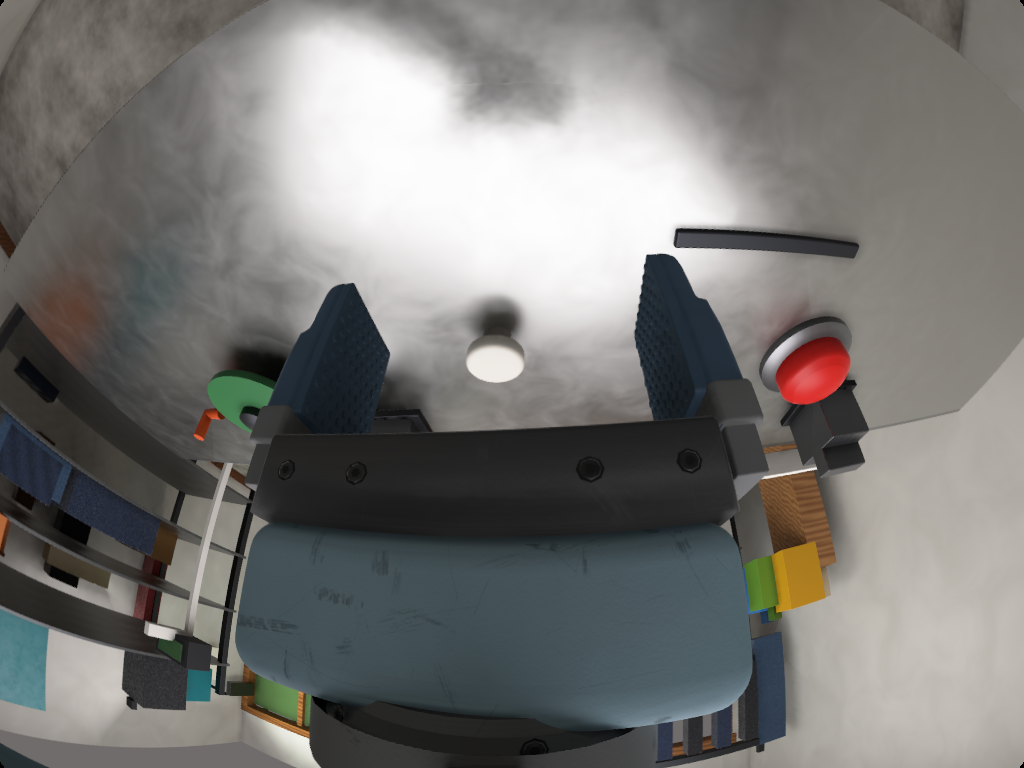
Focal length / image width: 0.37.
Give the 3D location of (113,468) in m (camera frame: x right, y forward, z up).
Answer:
(-3.058, 1.746, -0.648)

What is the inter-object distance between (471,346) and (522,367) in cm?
4.5

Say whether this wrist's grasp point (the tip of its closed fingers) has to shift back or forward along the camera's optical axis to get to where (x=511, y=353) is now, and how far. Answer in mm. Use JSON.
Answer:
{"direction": "forward", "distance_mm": 168}

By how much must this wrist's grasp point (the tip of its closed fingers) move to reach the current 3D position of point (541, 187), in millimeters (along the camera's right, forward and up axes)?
(22, 90, 97)

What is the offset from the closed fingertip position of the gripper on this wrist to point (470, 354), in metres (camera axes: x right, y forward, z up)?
(-0.029, 0.172, -0.003)

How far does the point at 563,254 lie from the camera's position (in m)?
0.261

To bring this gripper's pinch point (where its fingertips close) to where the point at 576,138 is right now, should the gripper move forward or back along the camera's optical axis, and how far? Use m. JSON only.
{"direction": "forward", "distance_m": 0.062}

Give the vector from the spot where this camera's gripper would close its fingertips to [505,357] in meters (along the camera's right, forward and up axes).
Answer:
(-0.001, 0.172, -0.005)

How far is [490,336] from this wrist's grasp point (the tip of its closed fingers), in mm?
170

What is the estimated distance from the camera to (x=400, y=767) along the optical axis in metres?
0.030

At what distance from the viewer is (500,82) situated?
0.539ft

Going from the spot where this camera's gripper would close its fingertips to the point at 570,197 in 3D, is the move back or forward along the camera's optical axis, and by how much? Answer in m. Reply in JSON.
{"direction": "forward", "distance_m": 0.095}

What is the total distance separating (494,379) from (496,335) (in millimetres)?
43

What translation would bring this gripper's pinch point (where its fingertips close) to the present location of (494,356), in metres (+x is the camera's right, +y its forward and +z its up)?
(-0.010, 0.171, -0.005)

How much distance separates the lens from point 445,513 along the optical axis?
0.061 meters

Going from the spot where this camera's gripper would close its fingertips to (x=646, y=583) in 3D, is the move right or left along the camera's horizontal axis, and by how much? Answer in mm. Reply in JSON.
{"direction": "right", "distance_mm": 24}

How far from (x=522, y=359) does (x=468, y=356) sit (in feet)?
0.141

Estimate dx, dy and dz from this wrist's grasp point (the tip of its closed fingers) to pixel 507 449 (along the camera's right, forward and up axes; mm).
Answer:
(3, -61, -38)

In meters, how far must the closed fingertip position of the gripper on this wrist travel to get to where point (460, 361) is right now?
0.234

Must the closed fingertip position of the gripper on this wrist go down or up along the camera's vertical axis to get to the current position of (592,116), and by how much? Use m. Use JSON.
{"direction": "up", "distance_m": 0.126}
